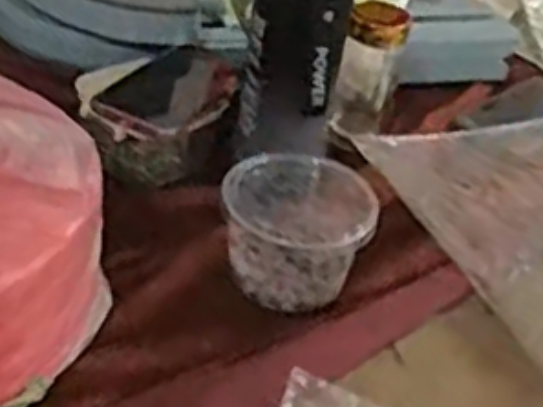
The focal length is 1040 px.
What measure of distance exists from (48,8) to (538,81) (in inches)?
19.71

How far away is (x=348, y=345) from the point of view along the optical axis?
0.754 meters

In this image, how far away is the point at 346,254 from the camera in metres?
0.761

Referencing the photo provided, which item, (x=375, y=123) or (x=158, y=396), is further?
(x=375, y=123)

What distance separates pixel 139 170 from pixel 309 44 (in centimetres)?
17.9

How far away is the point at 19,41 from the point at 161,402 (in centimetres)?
48.8

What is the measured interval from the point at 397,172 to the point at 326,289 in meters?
0.167

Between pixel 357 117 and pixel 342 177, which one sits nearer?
pixel 342 177

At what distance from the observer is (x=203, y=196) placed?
86.8 centimetres

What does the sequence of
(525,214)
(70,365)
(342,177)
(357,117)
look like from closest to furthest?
(70,365)
(342,177)
(525,214)
(357,117)

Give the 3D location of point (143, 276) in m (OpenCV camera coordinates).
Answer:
(-0.096, 0.055, 0.771)

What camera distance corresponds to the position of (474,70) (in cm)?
105.5

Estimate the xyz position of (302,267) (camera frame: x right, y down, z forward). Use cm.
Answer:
(2.2, 4.6, 75.6)

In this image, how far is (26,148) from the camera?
62.2cm

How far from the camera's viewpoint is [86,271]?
2.208ft

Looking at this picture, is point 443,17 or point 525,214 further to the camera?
point 443,17

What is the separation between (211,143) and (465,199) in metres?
0.218

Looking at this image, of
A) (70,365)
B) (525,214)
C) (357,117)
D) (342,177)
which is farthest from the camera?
(357,117)

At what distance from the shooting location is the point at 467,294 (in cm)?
80.0

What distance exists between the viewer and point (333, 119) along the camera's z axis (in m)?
0.969

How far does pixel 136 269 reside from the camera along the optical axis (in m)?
0.773

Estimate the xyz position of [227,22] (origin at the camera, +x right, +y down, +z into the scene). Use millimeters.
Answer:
(-40, -167, 951)

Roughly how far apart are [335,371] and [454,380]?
3.34 inches
